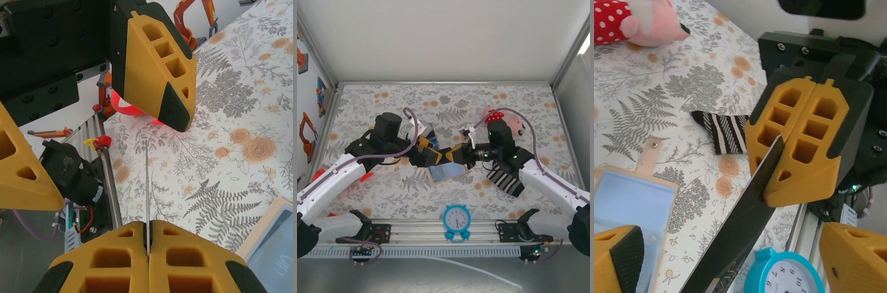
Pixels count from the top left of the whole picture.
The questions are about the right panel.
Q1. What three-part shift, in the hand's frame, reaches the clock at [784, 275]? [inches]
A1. Move the gripper 3.0 inches right, 8.9 inches down and 5.9 inches forward.

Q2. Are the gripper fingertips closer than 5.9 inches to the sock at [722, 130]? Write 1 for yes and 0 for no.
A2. 0

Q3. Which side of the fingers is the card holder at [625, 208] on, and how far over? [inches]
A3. Looks like 5.1 inches left.

